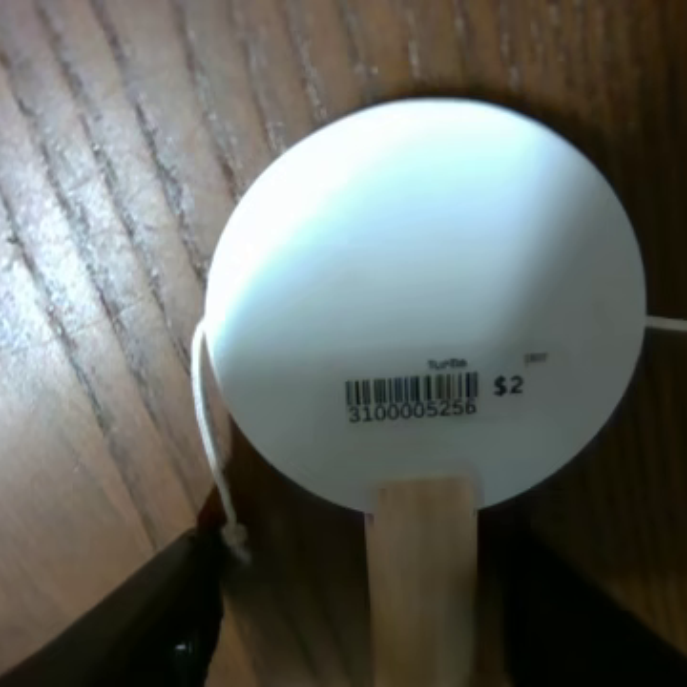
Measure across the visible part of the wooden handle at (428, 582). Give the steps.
True span ≈ 1.3 cm
Endpoints: (369, 582), (474, 582)
Span in the image = 474 - 369 = 105 px
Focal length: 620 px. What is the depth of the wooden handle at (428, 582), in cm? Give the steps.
Distance = focal length × true span / span in the image = 620 × 1.3 / 105 = 7.7 cm
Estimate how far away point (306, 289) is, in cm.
7.0
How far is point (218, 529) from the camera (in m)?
0.095
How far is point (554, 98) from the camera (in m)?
0.070
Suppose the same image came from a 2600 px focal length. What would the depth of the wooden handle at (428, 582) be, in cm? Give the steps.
Distance = focal length × true span / span in the image = 2600 × 1.3 / 105 = 32.2 cm
